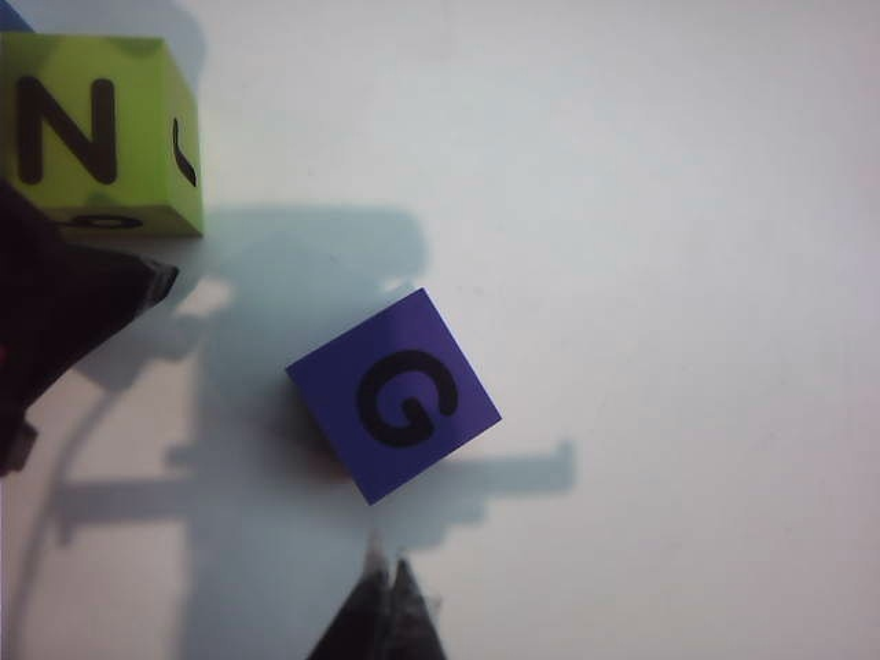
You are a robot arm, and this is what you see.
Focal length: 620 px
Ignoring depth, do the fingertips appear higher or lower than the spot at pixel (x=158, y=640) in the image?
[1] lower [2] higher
2
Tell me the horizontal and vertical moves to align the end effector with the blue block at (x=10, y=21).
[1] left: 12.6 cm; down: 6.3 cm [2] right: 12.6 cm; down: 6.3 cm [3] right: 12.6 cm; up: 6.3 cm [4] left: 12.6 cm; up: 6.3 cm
4
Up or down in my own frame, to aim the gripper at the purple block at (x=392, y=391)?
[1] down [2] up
1
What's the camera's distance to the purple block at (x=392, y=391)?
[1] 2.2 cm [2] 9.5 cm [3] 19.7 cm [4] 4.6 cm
3
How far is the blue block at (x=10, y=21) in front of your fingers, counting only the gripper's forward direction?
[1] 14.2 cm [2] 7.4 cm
1
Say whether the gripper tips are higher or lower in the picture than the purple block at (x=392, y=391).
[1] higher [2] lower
2
